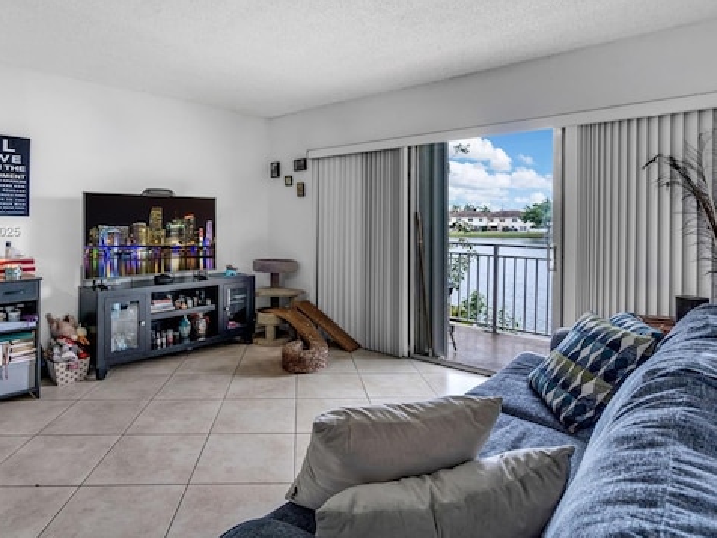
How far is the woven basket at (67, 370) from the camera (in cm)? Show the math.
Edge pixels: (47, 372), (88, 371)
Actual span ≈ 31.0 cm
Apparent span = √((88 − 47)² + (372 − 371)²) = 41 px
Focal length ≈ 440 px
Distance from the camera = focal length × actual span ÷ apparent span = 440 × 31.0 ÷ 41 = 332.7 cm
